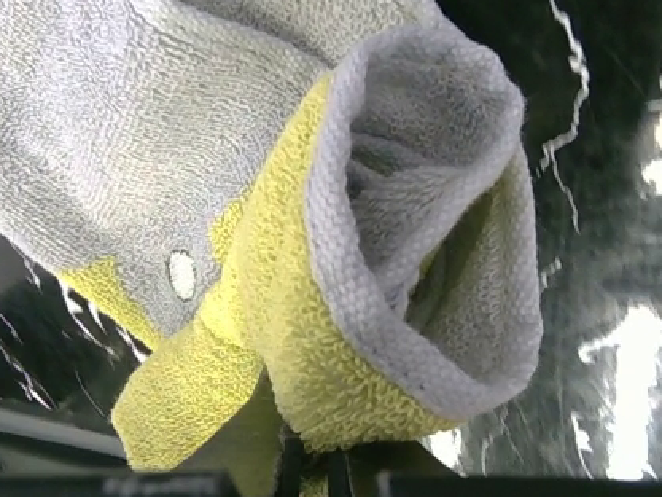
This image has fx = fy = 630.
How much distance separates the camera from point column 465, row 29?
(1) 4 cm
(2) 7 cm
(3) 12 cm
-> 3
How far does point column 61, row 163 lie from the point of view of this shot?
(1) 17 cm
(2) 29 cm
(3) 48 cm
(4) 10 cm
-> 1
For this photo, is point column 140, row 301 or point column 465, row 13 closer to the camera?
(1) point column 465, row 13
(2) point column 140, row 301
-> 1
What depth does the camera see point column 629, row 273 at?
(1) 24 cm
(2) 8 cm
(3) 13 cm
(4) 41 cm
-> 3
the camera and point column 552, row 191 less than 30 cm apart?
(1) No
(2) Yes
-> 2
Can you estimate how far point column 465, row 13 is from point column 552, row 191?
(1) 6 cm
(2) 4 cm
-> 2
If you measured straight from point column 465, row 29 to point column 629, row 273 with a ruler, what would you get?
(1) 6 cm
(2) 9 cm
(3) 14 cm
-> 1
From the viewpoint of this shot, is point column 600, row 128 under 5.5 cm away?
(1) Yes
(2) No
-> 2
